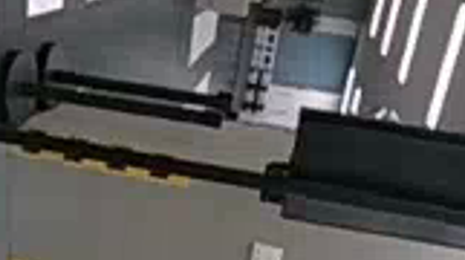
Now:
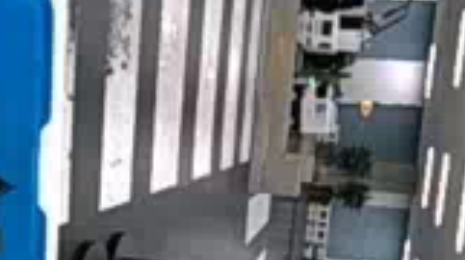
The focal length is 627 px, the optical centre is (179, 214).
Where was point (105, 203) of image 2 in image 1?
[34, 8]
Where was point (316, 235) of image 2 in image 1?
[262, 60]
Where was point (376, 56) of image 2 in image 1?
out of view
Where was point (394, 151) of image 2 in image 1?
out of view
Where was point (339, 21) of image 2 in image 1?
out of view
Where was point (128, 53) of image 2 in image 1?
out of view
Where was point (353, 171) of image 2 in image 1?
out of view
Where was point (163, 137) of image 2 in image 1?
out of view
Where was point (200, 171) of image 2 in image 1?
out of view
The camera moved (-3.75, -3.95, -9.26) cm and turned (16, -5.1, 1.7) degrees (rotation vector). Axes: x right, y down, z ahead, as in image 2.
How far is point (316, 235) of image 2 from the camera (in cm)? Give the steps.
Same point in image 1: (262, 60)
Lens distortion: small
Without the rotation = (262, 60) rotated by (-16, 5.1, -1.7) degrees = (315, 234)
Parallax in x = 315 - 316 = -1 px, too small to triangulate
Depth ≈ 1079.1 cm
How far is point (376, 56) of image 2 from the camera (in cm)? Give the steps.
Same point in image 1: out of view, so can't triangulate
Depth ≈ 1047.6 cm
